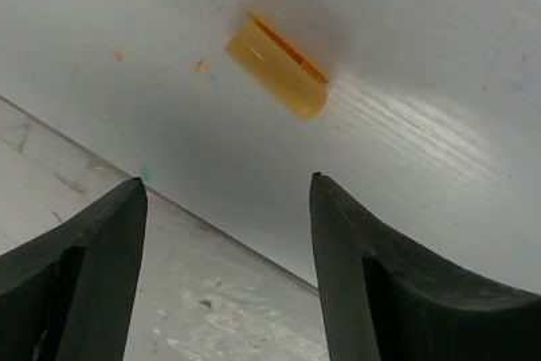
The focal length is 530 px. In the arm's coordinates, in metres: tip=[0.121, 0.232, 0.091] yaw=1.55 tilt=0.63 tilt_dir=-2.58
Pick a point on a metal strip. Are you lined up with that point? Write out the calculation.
Metal strip: pixel (277, 67)
Where the gripper would land if it went straight down: (297, 110)
Gap right in the image ≈ -0.003 m
Gap up in the image ≈ 0.021 m
Image right, in the arm's axes = (cos(yaw), sin(yaw)) = (cos(1.55), sin(1.55)) = (0.021, 1.000)
Image up, in the arm's axes = (-sin(yaw), cos(yaw)) = (-1.000, 0.021)
Move = gap right · image right + gap up · image up = -0.003 · (0.021, 1.000) + 0.021 · (-1.000, 0.021) = (-0.021, -0.003) m
Goal = tip + move = (0.121, 0.232) + (-0.021, -0.003) = (0.100, 0.229) m
Length of the move = √((-0.021)² + (-0.003)²) = 0.021 m
Lined up (within 0.02 m)? 0.021 ≥ 0.02, so no
